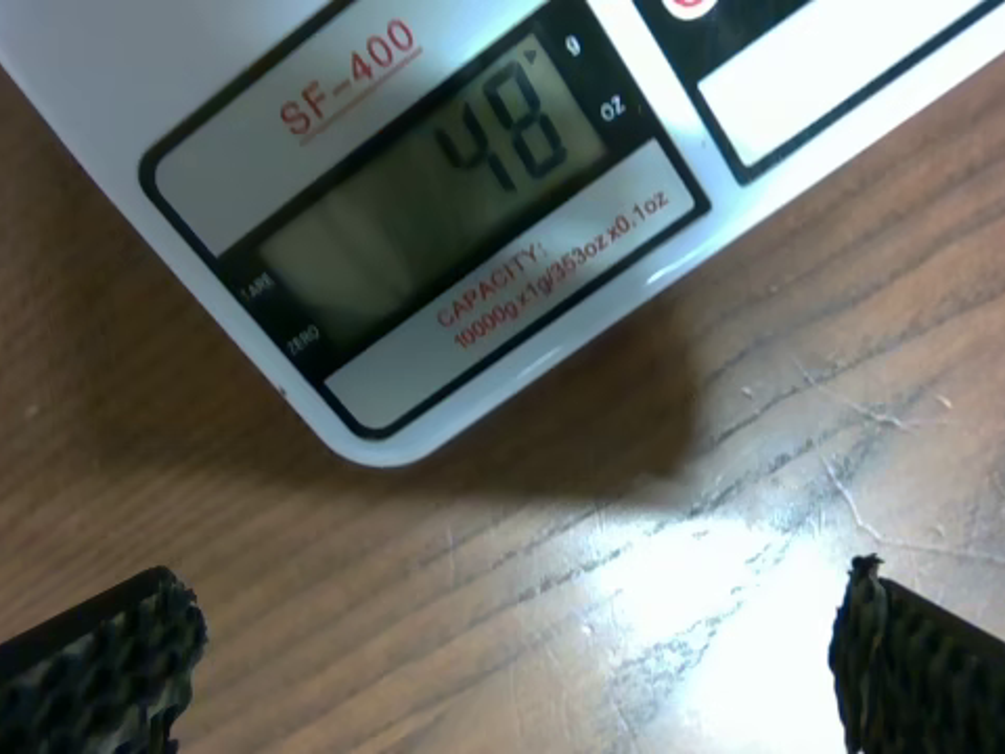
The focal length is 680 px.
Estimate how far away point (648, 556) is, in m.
0.136
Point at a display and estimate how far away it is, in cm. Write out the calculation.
Pixel: (501, 145)
Edge pixels: (299, 302), (570, 94)
Apparent size = sqrt((570 - 299)^2 + (302 - 94)^2) = 342 px
Real size: about 5.2 cm
Distance from the camera = focal length * real size / apparent size = 680 * 5.2 / 342 = 10.3 cm
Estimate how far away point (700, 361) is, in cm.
12.8
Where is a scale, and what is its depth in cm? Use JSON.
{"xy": [421, 176], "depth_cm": 10.2}
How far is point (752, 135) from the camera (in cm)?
10.3
